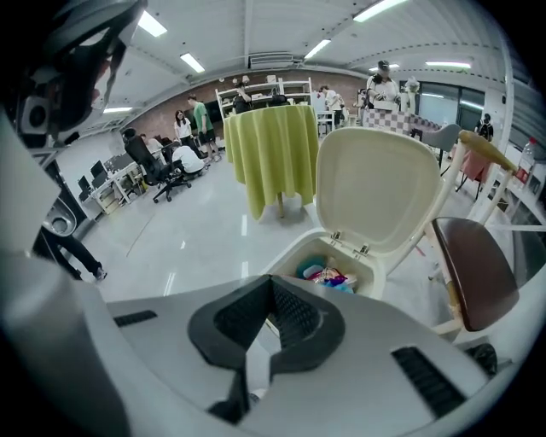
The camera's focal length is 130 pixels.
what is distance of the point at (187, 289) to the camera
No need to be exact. 62 centimetres
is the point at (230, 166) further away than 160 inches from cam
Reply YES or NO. NO
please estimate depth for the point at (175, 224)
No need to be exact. 114 centimetres
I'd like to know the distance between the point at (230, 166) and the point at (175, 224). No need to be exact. 158 centimetres
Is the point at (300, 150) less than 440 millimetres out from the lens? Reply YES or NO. NO
